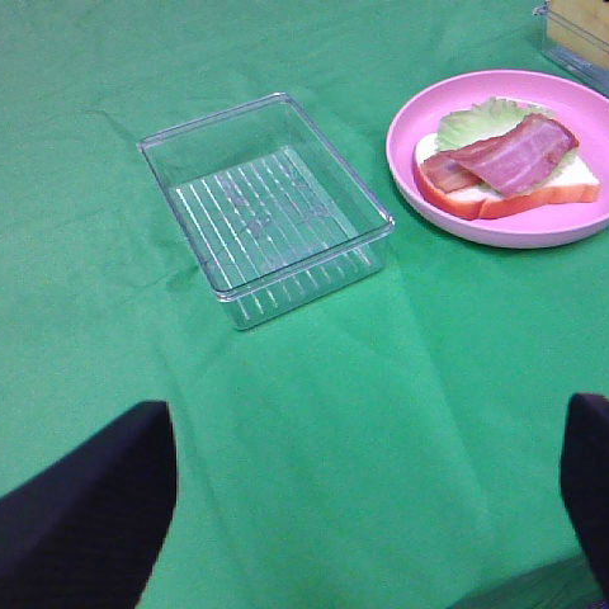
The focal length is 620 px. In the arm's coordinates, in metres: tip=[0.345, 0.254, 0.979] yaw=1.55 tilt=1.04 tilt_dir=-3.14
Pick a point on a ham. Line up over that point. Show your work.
Ham: pixel (514, 161)
Where the gripper would land: below the image
Gap right in the image: about 0.113 m
Gap up in the image: about 0.330 m
Image right, in the arm's axes = (cos(yaw), sin(yaw)) = (cos(1.55), sin(1.55)) = (0.021, 1.000)
Image up, in the arm's axes = (-sin(yaw), cos(yaw)) = (-1.000, 0.021)
Move = gap right * image right + gap up * image up = 0.113 * (0.021, 1.000) + 0.330 * (-1.000, 0.021) = (-0.328, 0.120) m
Target = tip + move = (0.345, 0.254) + (-0.328, 0.120) = (0.017, 0.374) m
Distance to move = sqrt((-0.328)^2 + 0.120^2) = 0.349 m
Lined up before moving (within 0.02 m)? 0.349 >= 0.02, so no
